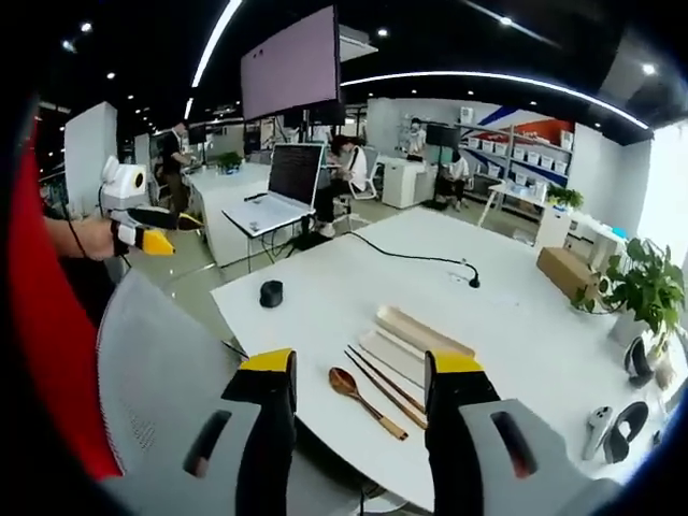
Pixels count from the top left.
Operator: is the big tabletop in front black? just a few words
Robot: no, it's white
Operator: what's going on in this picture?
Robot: a gripper with yellow-tipped fingers is over a white table with a wooden spoon, chopsticks and an open case on it, in a busy office with people working in the background.
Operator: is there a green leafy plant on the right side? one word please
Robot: yes
Operator: If I'm looking through this camera, how far away is the wooden spoon at [342, 381]? Round it.
Robot: 36 centimeters.
